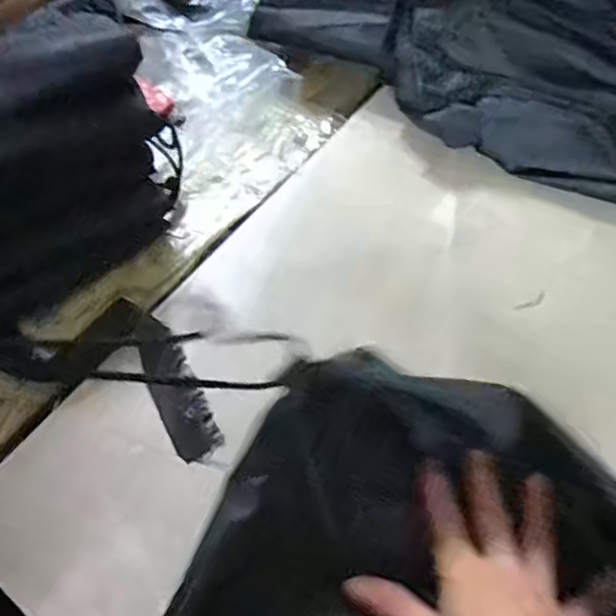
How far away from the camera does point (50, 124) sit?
1.316ft

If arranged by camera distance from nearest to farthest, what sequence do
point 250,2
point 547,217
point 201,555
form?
point 201,555, point 547,217, point 250,2

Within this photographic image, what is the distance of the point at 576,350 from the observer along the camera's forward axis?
18.50 inches

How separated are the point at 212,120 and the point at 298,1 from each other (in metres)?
0.144

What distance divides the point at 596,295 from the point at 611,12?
0.214 metres

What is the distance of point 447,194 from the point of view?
533 millimetres

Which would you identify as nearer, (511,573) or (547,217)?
(511,573)

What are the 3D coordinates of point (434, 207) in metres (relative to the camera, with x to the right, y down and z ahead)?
(0.099, -0.083, 0.524)

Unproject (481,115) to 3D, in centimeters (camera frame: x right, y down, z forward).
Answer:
(13.9, -16.0, 53.8)

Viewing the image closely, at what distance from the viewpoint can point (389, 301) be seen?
1.553 feet

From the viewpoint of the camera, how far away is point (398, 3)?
22.15 inches

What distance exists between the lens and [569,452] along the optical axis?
1.140 feet

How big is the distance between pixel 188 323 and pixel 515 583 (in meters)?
0.262

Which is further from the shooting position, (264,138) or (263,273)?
(264,138)

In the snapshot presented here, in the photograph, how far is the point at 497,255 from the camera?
19.81 inches

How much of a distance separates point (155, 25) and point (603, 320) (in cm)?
48.2

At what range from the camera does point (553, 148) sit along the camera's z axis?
1.763 ft

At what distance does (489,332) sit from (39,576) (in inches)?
13.78

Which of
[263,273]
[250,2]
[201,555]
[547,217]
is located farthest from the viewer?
[250,2]

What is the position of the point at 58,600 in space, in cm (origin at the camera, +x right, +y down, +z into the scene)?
(-14.5, 17.0, 31.8)

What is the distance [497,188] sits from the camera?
543 millimetres

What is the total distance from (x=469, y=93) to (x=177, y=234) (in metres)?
0.273

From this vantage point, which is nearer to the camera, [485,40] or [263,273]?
[263,273]
